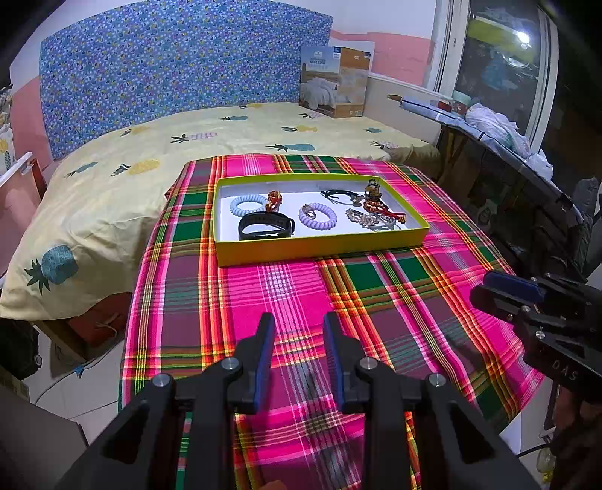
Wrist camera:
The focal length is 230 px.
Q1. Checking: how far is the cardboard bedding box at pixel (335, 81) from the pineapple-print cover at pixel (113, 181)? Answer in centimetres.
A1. 132.1 centimetres

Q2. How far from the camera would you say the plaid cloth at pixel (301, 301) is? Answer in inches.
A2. 8.6 inches

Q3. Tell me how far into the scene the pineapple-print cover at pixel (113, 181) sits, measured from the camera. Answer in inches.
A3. 19.3 inches

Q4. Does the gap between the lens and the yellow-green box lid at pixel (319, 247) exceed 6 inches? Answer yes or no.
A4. yes

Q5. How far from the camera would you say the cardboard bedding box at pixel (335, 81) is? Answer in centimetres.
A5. 111.2 centimetres

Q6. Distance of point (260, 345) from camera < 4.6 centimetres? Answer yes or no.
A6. no

